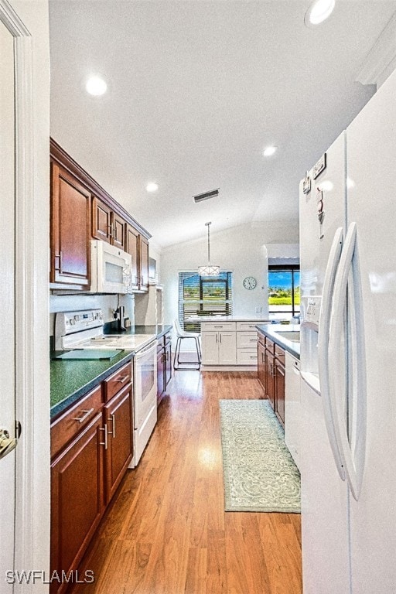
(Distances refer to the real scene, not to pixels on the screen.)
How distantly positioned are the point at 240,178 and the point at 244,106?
5.95ft

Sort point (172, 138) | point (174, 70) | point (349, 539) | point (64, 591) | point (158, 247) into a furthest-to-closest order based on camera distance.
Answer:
point (158, 247) → point (172, 138) → point (174, 70) → point (64, 591) → point (349, 539)

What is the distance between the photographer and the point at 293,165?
434cm

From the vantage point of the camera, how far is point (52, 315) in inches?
96.2

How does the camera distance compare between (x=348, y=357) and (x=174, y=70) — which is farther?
(x=174, y=70)

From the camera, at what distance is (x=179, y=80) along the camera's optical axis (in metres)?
2.07

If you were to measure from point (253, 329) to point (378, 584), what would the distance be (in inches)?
203

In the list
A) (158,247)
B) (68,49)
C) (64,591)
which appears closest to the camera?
(64,591)

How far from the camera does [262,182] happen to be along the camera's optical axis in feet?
15.9

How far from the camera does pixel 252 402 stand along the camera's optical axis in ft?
13.5

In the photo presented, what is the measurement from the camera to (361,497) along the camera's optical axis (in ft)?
2.66

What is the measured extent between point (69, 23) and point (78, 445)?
1.86m

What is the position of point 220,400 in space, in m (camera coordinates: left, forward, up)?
(-0.27, 4.24, -1.29)

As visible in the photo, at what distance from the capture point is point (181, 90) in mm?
2176

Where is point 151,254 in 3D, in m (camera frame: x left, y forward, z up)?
(0.90, 6.55, 0.83)

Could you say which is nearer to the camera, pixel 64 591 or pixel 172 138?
pixel 64 591

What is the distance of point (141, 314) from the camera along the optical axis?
4574mm

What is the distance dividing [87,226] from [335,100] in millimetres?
2225

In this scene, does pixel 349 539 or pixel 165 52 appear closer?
pixel 349 539

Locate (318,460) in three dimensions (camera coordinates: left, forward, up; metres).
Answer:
(-0.40, 1.13, -0.55)

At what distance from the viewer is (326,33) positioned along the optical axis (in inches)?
76.1

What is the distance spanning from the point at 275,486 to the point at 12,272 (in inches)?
85.7

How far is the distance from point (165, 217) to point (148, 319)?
1588 millimetres
